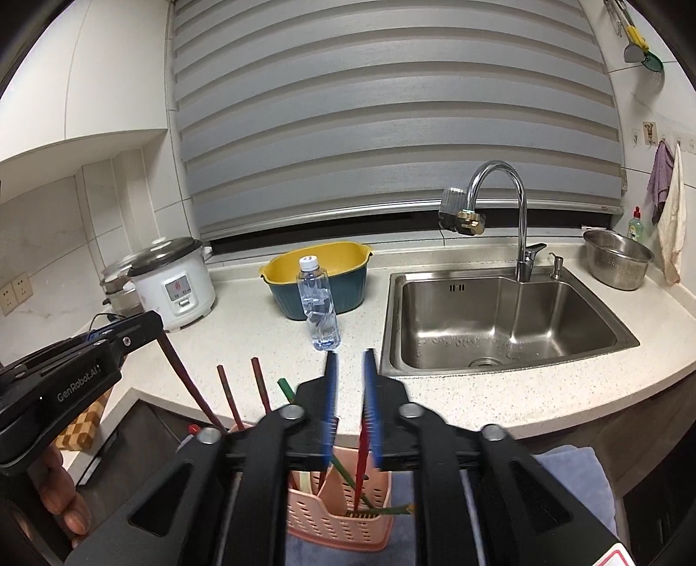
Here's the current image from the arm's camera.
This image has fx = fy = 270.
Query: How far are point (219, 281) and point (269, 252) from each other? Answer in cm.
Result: Around 24.0 centimetres
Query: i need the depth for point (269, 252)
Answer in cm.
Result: Around 95.9 centimetres
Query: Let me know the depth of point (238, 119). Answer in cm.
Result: Around 72.8 centimetres
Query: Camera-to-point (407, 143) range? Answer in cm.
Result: Around 70.0 centimetres
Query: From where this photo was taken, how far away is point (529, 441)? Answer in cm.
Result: Around 29.3 centimetres
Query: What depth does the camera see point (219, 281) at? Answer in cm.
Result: Around 97.9 centimetres
